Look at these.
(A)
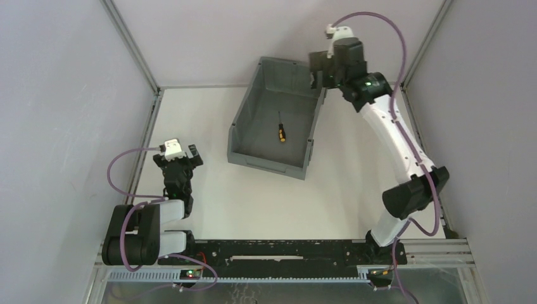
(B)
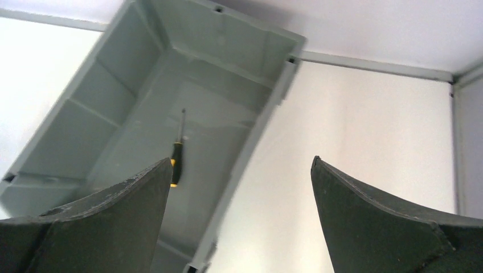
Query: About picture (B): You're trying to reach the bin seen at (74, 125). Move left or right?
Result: Left
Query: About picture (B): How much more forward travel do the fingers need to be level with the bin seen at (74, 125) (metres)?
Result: Approximately 0.173 meters
